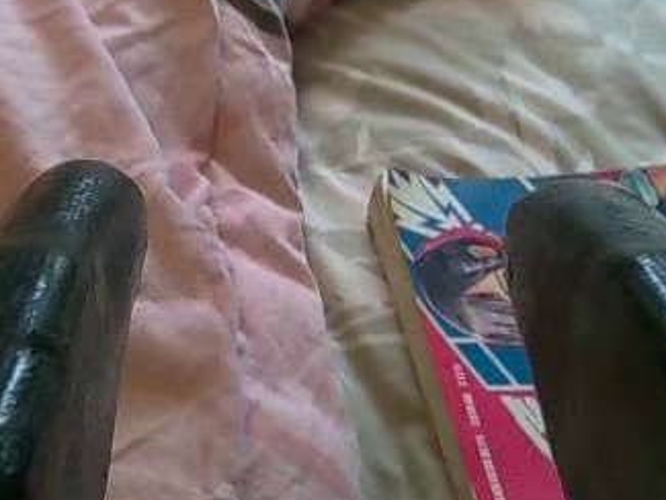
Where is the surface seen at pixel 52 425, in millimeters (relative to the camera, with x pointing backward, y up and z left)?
(-62, -13, 21)

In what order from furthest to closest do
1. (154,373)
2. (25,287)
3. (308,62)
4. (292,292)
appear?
1. (308,62)
2. (292,292)
3. (154,373)
4. (25,287)

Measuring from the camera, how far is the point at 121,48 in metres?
0.289

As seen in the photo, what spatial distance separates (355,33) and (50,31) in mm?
177

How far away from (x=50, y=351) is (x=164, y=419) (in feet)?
0.546

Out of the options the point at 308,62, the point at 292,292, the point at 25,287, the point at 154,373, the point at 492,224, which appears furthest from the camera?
the point at 308,62

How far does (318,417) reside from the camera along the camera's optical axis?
254mm

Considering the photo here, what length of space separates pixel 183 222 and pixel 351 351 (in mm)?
78

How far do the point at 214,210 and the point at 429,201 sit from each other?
9.1cm

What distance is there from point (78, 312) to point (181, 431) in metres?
0.162

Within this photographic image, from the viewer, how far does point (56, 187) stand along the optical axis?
94mm

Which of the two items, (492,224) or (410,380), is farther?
(492,224)

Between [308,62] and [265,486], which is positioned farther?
[308,62]

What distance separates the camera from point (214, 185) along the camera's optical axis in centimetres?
28.7

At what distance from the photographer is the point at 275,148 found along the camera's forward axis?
0.314 metres

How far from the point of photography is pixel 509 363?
286 mm

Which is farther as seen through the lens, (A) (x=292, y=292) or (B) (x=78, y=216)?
(A) (x=292, y=292)

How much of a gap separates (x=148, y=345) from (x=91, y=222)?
15.1 cm

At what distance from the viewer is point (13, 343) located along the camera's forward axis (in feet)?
0.206

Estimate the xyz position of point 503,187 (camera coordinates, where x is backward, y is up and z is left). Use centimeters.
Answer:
(-34.4, 2.6, -6.8)

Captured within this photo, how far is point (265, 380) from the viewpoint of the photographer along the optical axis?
25.0 centimetres

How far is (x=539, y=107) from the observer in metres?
0.398

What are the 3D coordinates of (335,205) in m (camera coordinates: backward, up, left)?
(-0.332, 0.018, 0.000)
